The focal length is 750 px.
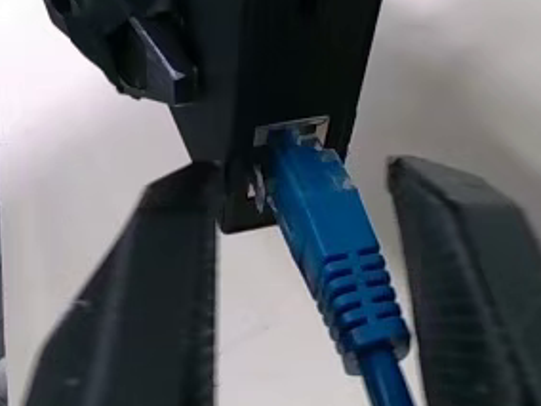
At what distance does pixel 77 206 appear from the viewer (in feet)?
1.046

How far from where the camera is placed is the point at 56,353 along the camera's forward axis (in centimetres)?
7.0

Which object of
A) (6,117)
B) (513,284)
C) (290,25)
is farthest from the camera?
(6,117)

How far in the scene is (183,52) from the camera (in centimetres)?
10.9

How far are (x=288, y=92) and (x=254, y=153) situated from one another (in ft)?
0.040

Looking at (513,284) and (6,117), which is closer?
(513,284)

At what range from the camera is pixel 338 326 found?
0.300 feet

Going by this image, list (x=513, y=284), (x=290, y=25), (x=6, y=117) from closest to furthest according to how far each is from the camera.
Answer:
(x=513, y=284), (x=290, y=25), (x=6, y=117)

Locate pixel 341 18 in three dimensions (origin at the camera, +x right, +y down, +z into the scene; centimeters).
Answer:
(0.9, -2.4, 9.7)

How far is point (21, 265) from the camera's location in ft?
1.029

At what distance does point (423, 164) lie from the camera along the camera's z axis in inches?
3.83

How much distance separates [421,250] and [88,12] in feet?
0.222

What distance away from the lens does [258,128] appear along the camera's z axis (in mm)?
108

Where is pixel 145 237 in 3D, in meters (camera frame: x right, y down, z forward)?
(-0.014, 0.004, 0.084)

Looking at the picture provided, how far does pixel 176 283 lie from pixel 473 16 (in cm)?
21.7

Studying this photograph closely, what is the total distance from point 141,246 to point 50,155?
0.288 m

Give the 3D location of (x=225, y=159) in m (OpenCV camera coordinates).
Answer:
(-0.007, -0.007, 0.112)

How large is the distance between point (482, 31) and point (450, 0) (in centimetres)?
2.2

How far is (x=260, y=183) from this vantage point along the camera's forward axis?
114 millimetres

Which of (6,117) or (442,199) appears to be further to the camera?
(6,117)

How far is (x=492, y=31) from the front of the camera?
0.841 feet

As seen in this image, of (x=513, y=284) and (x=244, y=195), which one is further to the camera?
(x=244, y=195)

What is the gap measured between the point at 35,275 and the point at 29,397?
0.816 feet
